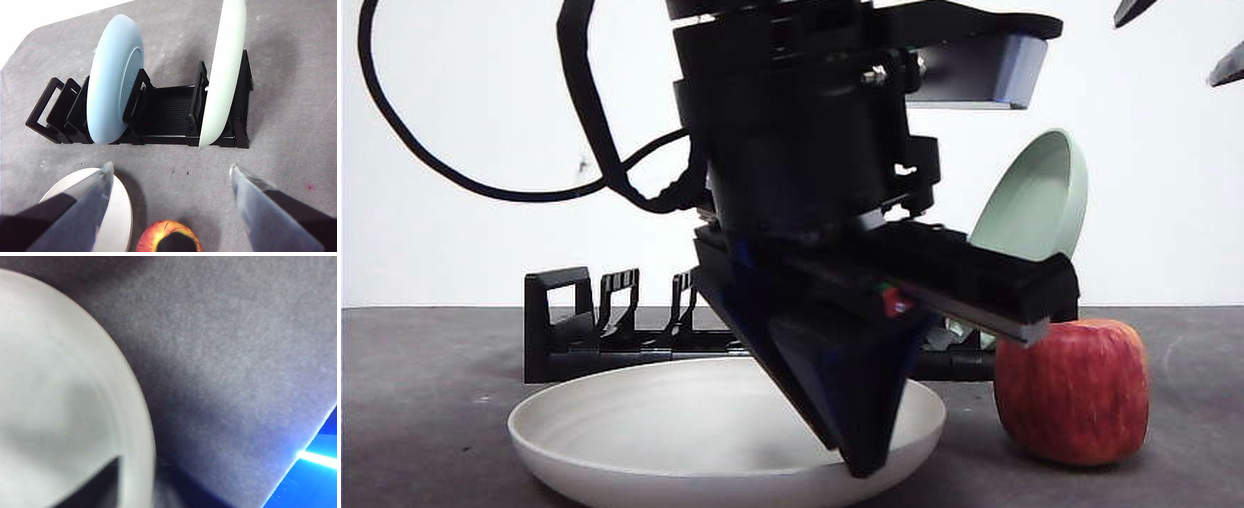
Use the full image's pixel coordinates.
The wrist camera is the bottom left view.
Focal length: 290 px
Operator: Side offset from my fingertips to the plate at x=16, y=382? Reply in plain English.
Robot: 6.6 centimeters to the left, more or less.
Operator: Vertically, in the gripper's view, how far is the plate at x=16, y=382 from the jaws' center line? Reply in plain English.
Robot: Target offset 3.1 centimeters up.
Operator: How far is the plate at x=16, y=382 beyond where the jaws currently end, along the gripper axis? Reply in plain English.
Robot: 3.2 centimeters along the approach axis.
